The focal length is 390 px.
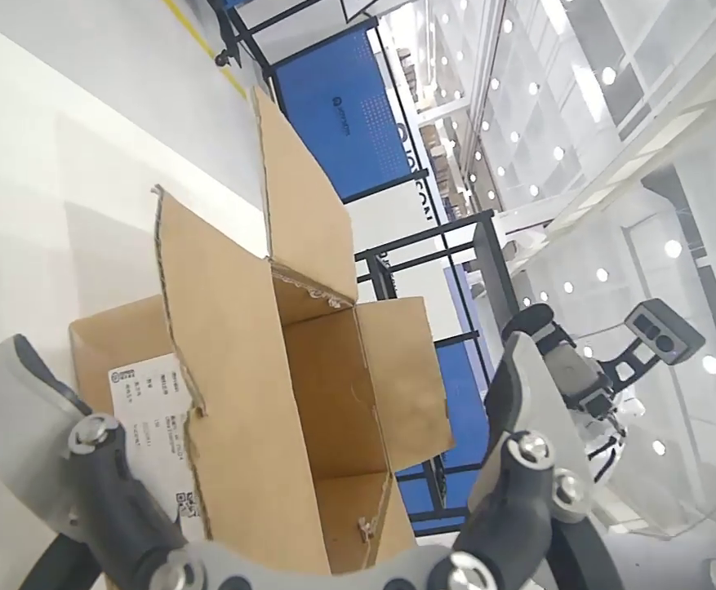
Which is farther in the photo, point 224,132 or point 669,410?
point 669,410

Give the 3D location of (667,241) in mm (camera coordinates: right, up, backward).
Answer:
(3645, 635, -4839)

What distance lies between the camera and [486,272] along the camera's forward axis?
1242 millimetres

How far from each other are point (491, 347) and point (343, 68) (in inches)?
107.74

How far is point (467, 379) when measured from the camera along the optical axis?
124.32 inches

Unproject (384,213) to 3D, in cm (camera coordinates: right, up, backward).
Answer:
(22.3, 68.4, -338.3)

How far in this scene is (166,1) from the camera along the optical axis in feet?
6.787

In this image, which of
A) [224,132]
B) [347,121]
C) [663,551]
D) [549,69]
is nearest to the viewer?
[663,551]

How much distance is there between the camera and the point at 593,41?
4.343 metres

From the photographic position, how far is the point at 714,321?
4407mm

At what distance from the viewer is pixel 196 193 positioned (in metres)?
0.503

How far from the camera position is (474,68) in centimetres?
504.5

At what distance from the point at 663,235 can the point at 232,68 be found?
5054 millimetres

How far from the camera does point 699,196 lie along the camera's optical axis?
14.742 ft

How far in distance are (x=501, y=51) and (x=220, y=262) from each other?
6.052 metres

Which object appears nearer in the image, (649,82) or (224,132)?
(224,132)

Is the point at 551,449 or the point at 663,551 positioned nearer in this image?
the point at 551,449

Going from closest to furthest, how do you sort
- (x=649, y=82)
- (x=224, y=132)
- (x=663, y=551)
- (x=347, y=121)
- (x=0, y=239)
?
1. (x=0, y=239)
2. (x=663, y=551)
3. (x=224, y=132)
4. (x=347, y=121)
5. (x=649, y=82)

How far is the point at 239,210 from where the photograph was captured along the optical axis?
24.96 inches

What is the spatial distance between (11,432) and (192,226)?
0.092 m

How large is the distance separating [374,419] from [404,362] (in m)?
0.094

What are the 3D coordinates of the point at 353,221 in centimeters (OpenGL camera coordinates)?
(-3.8, 62.6, -341.2)

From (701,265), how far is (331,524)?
566.5 centimetres
